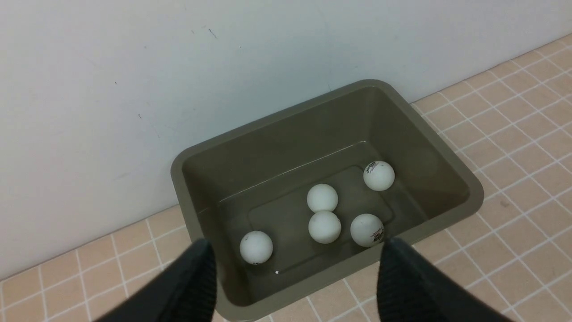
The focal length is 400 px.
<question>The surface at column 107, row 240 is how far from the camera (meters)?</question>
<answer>0.537 meters</answer>
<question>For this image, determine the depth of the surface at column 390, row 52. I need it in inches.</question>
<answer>21.1 inches</answer>
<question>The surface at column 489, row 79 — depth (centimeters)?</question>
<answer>65.3 centimeters</answer>
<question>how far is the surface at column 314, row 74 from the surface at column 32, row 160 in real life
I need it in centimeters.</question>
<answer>32.5 centimeters</answer>
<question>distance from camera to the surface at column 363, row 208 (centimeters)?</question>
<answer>53.6 centimeters</answer>
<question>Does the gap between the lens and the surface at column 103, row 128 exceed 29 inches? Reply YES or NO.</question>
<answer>NO</answer>
